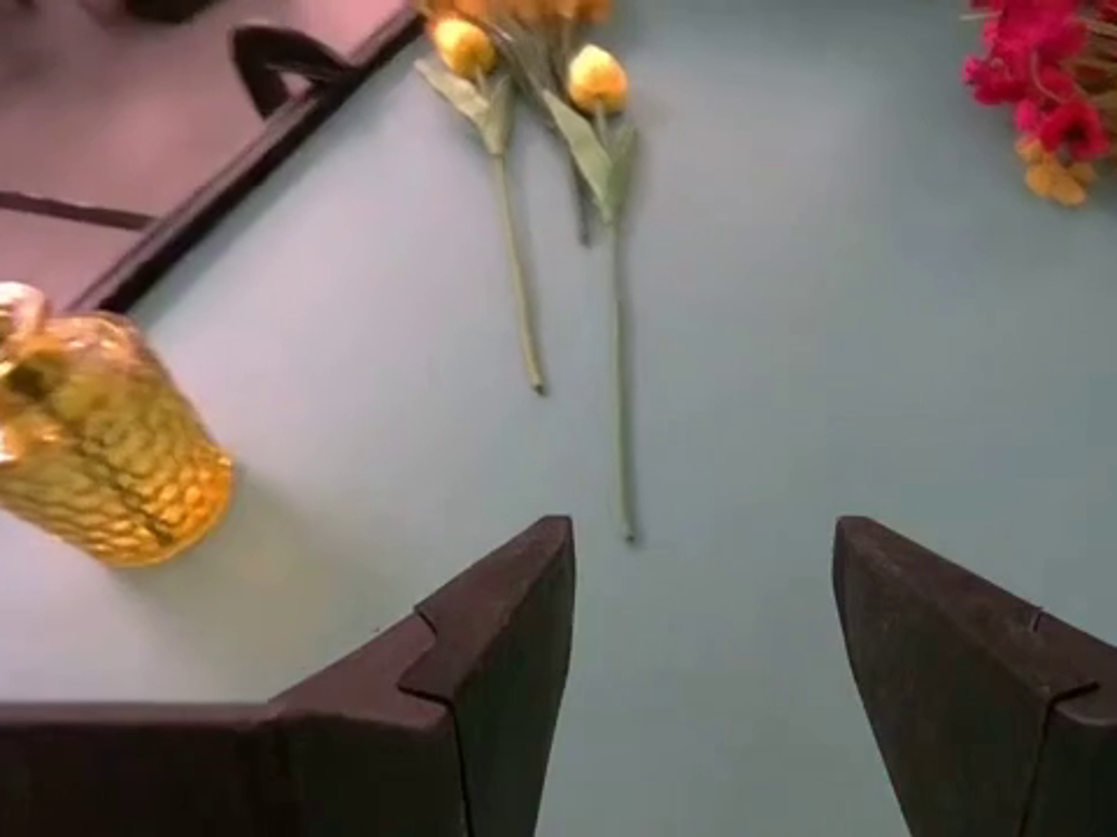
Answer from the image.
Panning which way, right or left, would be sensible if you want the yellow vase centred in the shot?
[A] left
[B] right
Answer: [A]
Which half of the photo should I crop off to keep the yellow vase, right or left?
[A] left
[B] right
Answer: [B]
